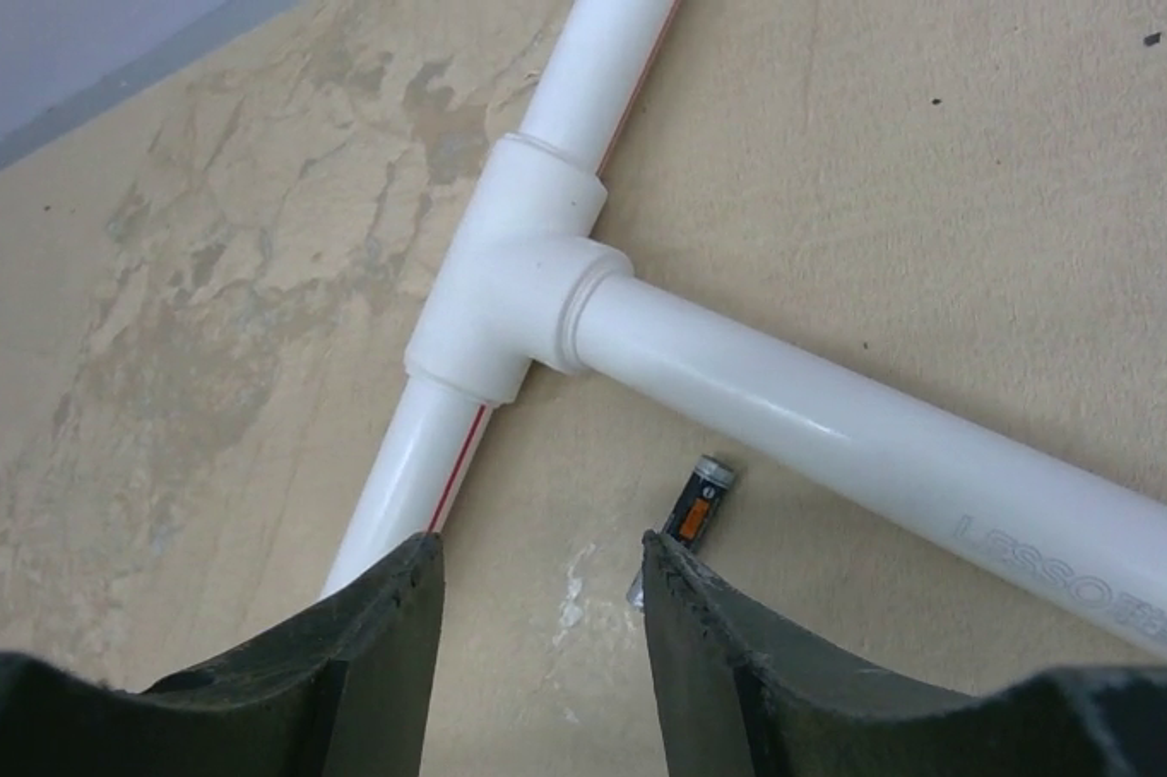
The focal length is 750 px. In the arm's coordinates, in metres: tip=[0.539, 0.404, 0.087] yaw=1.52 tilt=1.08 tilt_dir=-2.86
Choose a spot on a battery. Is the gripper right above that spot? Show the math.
Battery: pixel (709, 483)
Going straight down, the gripper lands at: (653, 553)
Error right in the image ≈ 0.018 m
Error up in the image ≈ 0.017 m
Image right, in the arm's axes = (cos(yaw), sin(yaw)) = (cos(1.52), sin(1.52)) = (0.051, 0.999)
Image up, in the arm's axes = (-sin(yaw), cos(yaw)) = (-0.999, 0.051)
Move = error right × image right + error up × image up = 0.018 × (0.051, 0.999) + 0.017 × (-0.999, 0.051) = (-0.016, 0.019) m
Goal = tip + move = (0.539, 0.404) + (-0.016, 0.019) = (0.523, 0.423) m
Length of the move = √((-0.016)² + 0.019²) = 0.025 m
Lined up (within 0.02 m)? 0.025 ≥ 0.02, so no
